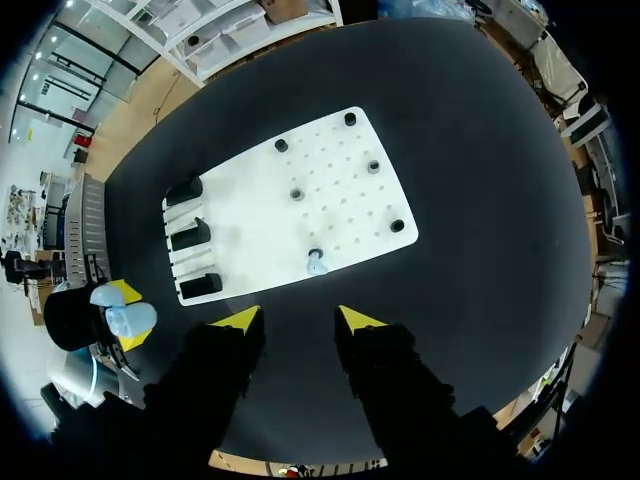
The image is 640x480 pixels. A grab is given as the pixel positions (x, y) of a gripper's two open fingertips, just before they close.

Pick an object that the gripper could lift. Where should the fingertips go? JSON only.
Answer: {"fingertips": [[301, 267], [336, 252]]}

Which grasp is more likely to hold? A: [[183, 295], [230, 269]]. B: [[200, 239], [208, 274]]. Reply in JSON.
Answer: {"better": "A", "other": "finger_hits_object"}

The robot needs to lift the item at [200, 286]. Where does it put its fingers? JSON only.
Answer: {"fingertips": [[200, 268], [210, 303]]}

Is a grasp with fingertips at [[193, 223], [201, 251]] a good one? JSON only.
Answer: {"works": true}

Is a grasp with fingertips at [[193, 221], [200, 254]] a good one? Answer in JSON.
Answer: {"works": true}

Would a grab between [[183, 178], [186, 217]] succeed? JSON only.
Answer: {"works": true}

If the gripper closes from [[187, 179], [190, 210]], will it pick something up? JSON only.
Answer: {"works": true}

